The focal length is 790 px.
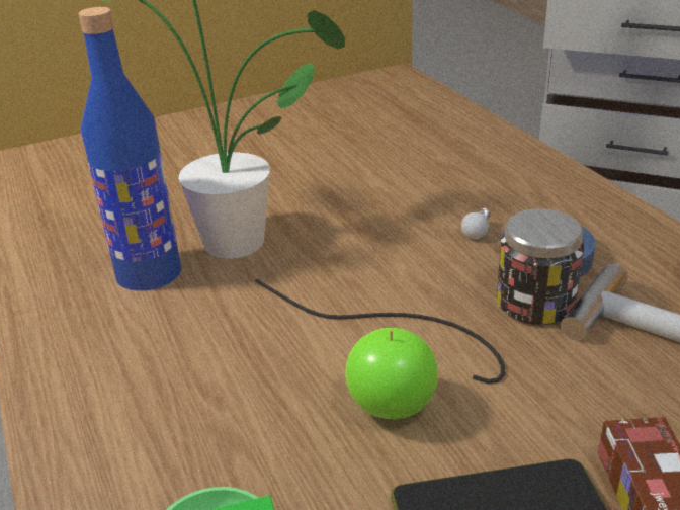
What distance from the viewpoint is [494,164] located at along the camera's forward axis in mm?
1105

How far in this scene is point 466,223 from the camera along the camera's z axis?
929mm

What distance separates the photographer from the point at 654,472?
0.594 meters

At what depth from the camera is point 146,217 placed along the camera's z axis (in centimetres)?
83.8

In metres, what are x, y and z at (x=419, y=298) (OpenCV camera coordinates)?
(0.084, 0.046, 0.851)

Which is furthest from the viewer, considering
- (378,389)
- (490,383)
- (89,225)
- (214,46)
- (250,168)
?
(214,46)

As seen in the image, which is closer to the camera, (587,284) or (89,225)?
(587,284)

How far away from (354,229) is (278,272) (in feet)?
0.411

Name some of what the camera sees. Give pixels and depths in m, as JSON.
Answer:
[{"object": "bottle", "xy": [125, 166], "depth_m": 0.801}, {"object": "jar", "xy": [539, 266], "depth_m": 0.761}, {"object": "hammer", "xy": [655, 321], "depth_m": 0.771}]

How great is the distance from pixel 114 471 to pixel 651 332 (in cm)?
51.6

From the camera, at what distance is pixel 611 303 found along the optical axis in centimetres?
79.3

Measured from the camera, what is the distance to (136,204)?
2.709ft

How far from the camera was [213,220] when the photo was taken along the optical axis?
0.895 m

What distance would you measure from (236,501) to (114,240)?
35.9 cm

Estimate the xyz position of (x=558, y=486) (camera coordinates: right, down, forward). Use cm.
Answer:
(16.9, 17.9, 62.3)

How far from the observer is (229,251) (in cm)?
92.5

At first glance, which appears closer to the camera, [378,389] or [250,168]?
[378,389]

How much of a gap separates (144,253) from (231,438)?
262 mm
